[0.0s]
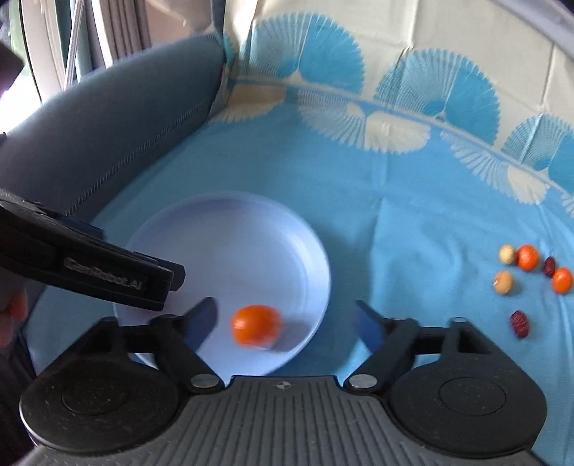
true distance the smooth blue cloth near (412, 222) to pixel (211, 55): 47.7 cm.
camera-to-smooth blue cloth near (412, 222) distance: 29.8 cm.
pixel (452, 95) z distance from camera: 38.6 cm.
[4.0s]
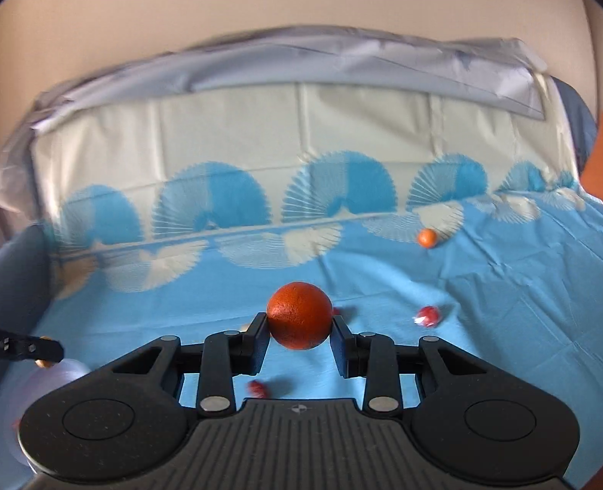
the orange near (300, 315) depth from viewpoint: 12.5 cm.
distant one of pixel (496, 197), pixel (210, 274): Pixel (496, 197).
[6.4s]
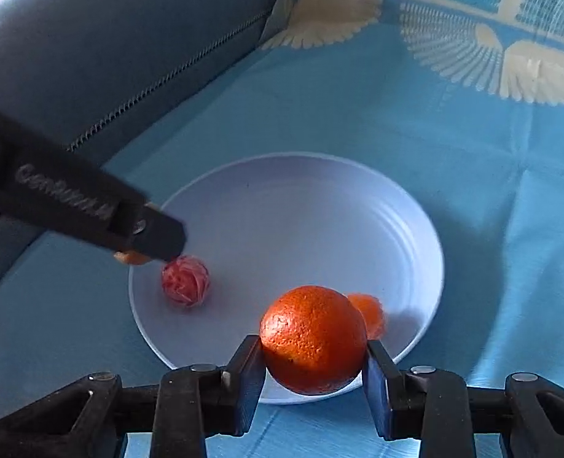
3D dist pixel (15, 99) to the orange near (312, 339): 31.1 cm.
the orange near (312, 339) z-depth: 12.5 cm.
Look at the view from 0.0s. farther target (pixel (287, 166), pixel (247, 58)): Pixel (247, 58).
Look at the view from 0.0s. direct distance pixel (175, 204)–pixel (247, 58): 38.6 cm.
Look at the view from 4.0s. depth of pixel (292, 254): 54.2 cm.
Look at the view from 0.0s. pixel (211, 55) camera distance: 42.6 cm.
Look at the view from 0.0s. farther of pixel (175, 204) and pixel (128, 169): Pixel (128, 169).
